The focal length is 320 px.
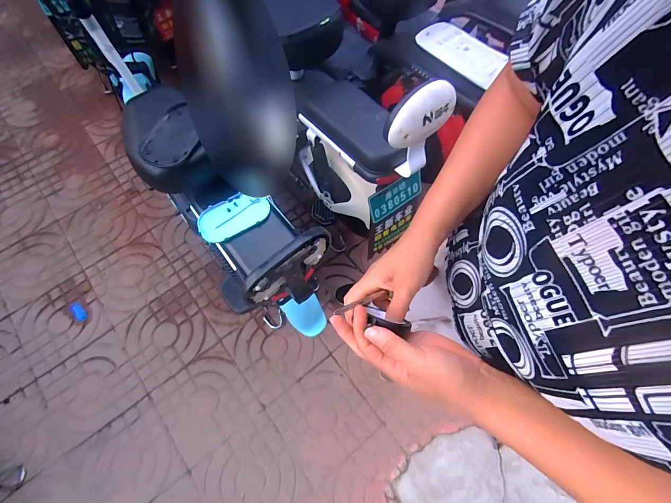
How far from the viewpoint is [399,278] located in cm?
37.1

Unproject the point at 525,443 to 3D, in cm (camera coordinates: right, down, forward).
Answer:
(16.8, 17.0, 28.4)

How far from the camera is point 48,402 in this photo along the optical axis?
1154mm

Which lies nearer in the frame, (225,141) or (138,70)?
(138,70)

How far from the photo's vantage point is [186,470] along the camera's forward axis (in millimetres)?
1067

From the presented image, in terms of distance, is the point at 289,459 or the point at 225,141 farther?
the point at 225,141

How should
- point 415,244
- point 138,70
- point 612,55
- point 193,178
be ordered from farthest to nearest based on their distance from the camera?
point 138,70 > point 193,178 > point 415,244 > point 612,55

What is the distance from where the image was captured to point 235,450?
3.615 ft

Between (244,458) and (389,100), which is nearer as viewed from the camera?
(244,458)

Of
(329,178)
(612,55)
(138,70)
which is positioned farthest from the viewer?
(138,70)

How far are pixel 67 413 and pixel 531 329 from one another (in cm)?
150.4

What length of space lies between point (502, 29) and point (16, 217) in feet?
7.058

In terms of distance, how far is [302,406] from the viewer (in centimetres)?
116.4

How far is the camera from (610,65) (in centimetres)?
18.8

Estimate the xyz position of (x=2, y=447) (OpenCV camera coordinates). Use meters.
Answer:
(-1.157, 0.683, 1.115)

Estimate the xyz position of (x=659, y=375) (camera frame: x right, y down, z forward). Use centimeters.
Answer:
(19.2, 7.4, 19.0)

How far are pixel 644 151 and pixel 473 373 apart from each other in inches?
8.53

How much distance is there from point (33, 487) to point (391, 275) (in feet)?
4.806

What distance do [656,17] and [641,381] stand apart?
20.6 cm

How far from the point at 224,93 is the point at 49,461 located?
4.837 feet

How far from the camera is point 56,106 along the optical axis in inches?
66.78

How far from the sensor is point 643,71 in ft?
0.579

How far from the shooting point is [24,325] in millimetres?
1248
